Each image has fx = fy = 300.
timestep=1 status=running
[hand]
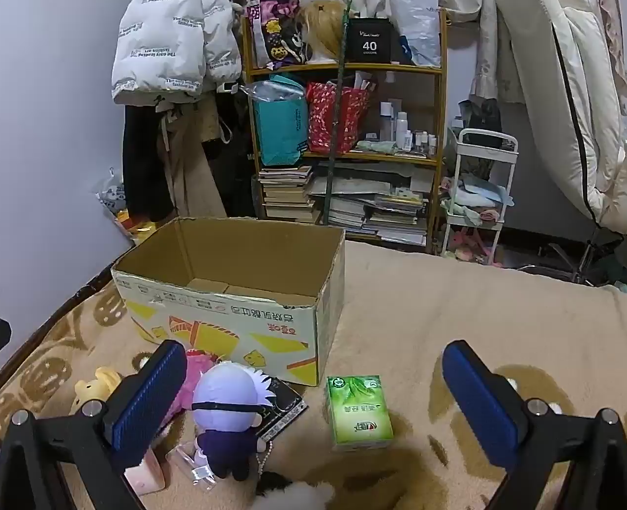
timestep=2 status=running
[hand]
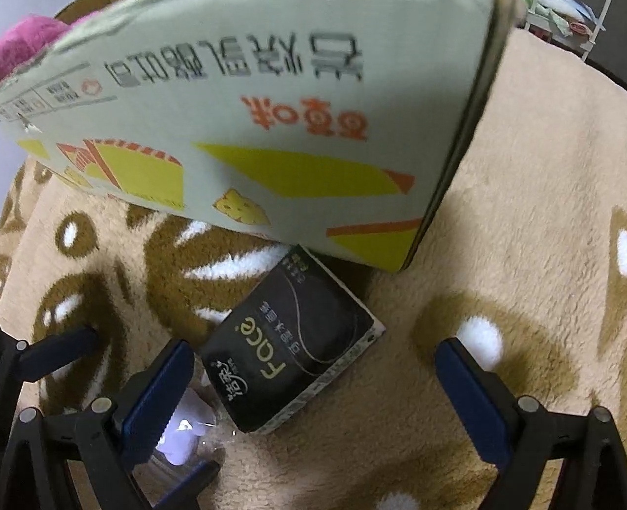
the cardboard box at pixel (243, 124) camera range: 6.0 cm
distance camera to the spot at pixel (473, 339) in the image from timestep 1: 33.8 cm
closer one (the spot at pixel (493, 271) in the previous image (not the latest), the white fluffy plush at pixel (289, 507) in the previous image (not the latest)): The white fluffy plush at pixel (289, 507) in the previous image (not the latest)
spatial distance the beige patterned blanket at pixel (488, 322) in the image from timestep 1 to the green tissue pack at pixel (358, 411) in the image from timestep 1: 23.4 cm
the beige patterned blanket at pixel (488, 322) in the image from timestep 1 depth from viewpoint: 36.0 cm
